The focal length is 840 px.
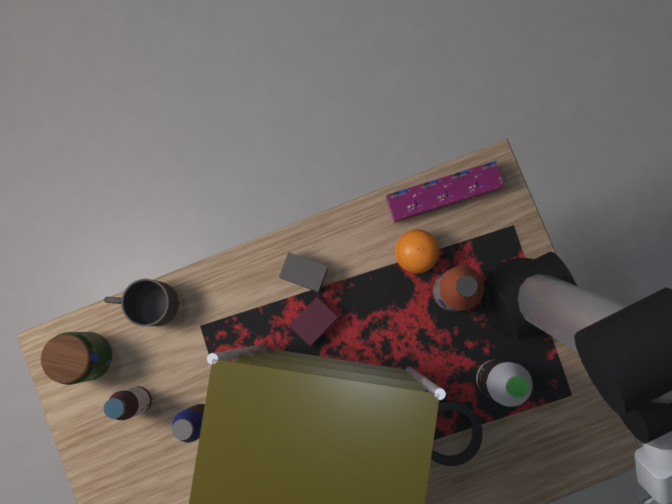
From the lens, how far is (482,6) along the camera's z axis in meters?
2.298

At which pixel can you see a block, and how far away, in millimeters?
[303,272], 1352 millimeters

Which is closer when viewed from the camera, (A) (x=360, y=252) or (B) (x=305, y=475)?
(B) (x=305, y=475)

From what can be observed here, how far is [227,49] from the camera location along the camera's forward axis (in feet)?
7.557

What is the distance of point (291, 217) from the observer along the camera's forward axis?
2.258m

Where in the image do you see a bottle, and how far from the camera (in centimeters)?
[459, 289], 120.9 centimeters

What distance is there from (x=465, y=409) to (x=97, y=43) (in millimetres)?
1535

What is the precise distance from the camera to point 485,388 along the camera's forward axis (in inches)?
50.76

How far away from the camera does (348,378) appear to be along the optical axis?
1.046m

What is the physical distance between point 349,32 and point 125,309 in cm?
124.6

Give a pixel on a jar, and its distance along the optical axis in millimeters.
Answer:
[76,357], 1276 millimeters

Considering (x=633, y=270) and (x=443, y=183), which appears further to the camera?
(x=633, y=270)

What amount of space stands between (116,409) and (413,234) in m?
0.527

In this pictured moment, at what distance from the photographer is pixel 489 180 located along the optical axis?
1.367 meters

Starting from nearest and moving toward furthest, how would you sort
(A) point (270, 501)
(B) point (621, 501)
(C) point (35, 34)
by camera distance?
(A) point (270, 501) → (B) point (621, 501) → (C) point (35, 34)

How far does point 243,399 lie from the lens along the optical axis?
88.3cm

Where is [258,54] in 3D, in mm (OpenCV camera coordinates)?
(-212, -540, 2300)

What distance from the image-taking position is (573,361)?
1375 mm

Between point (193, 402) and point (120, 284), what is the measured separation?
94.8 cm

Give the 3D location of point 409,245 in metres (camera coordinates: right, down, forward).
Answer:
(0.116, -0.010, 1.333)
